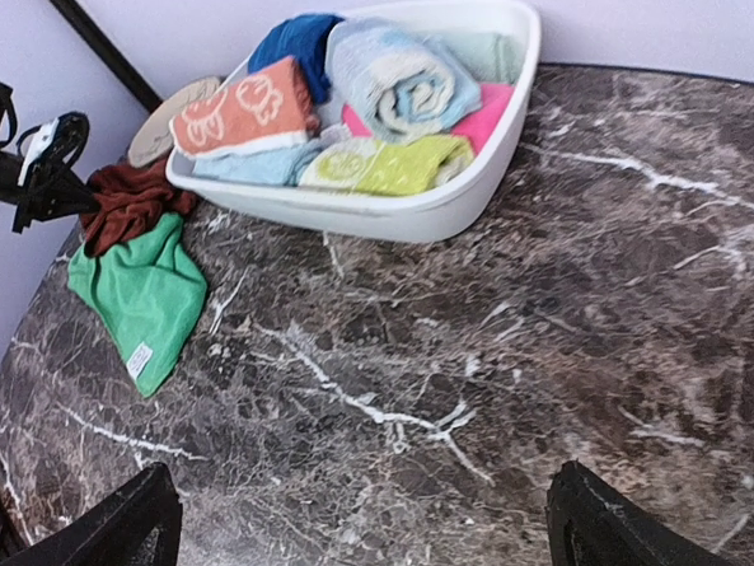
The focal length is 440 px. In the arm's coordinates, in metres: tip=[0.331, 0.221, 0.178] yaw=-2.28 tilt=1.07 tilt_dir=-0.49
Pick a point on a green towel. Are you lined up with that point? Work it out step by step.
Green towel: at (146, 290)
Spot straight below the gripper: (472, 509)
Gap right in the picture ≈ -0.308 m
Gap up in the picture ≈ 0.210 m
Picture right, in the arm's axes = (cos(yaw), sin(yaw)) = (cos(-2.28), sin(-2.28)) = (-0.651, -0.759)
Picture up, in the arm's axes = (-sin(yaw), cos(yaw)) = (0.759, -0.651)
Move = gap right · picture right + gap up · picture up = -0.308 · (-0.651, -0.759) + 0.210 · (0.759, -0.651) = (0.360, 0.097) m
Target = tip + move = (0.331, 0.221) + (0.360, 0.097) = (0.691, 0.318) m
Length of the move = √(0.360² + 0.097²) = 0.373 m
Lined up (within 0.02 m)? 0.373 ≥ 0.02, so no
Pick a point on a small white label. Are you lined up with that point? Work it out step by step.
Small white label: at (143, 354)
Spot straight below the gripper: (472, 509)
Gap right in the picture ≈ -0.307 m
Gap up in the picture ≈ 0.143 m
Picture right, in the arm's axes = (cos(yaw), sin(yaw)) = (cos(-2.28), sin(-2.28)) = (-0.651, -0.759)
Picture up, in the arm's axes = (-sin(yaw), cos(yaw)) = (0.759, -0.651)
Move = gap right · picture right + gap up · picture up = -0.307 · (-0.651, -0.759) + 0.143 · (0.759, -0.651) = (0.308, 0.140) m
Target = tip + move = (0.331, 0.221) + (0.308, 0.140) = (0.639, 0.361) m
Length of the move = √(0.308² + 0.140²) = 0.338 m
Lined up (within 0.02 m)? 0.338 ≥ 0.02, so no
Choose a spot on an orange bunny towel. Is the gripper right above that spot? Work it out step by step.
Orange bunny towel: at (262, 113)
Spot straight below the gripper: (472, 509)
Gap right in the picture ≈ -0.120 m
Gap up in the picture ≈ 0.298 m
Picture right, in the arm's axes = (cos(yaw), sin(yaw)) = (cos(-2.28), sin(-2.28)) = (-0.651, -0.759)
Picture up, in the arm's axes = (-sin(yaw), cos(yaw)) = (0.759, -0.651)
Move = gap right · picture right + gap up · picture up = -0.120 · (-0.651, -0.759) + 0.298 · (0.759, -0.651) = (0.304, -0.103) m
Target = tip + move = (0.331, 0.221) + (0.304, -0.103) = (0.635, 0.118) m
Length of the move = √(0.304² + (-0.103)²) = 0.321 m
Lined up (within 0.02 m)? 0.321 ≥ 0.02, so no
